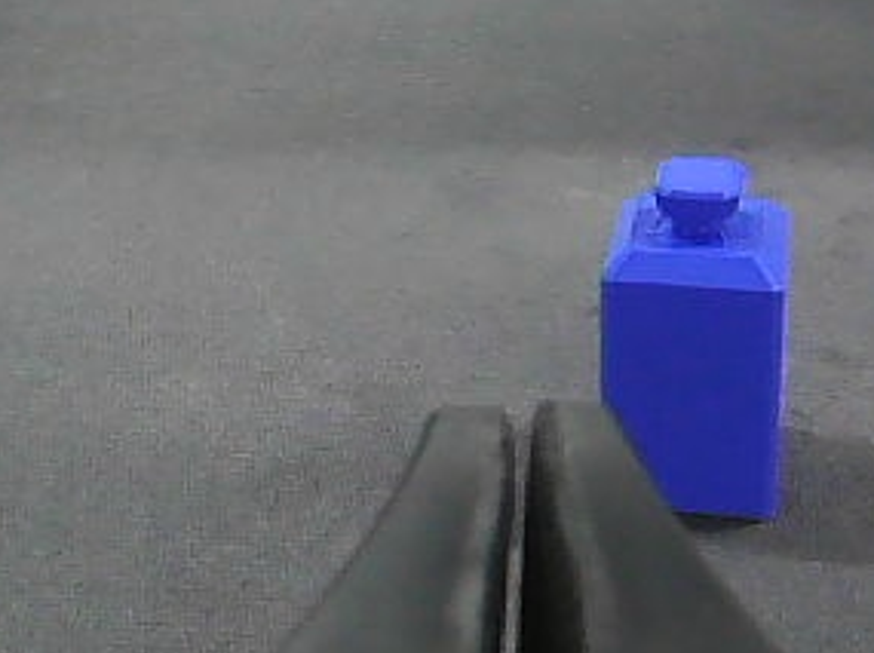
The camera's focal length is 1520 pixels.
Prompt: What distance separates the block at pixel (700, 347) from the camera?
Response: 381 millimeters, roughly.

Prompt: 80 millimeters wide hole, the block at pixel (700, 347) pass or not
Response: yes

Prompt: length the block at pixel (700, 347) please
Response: I make the block at pixel (700, 347) about 94 millimeters.

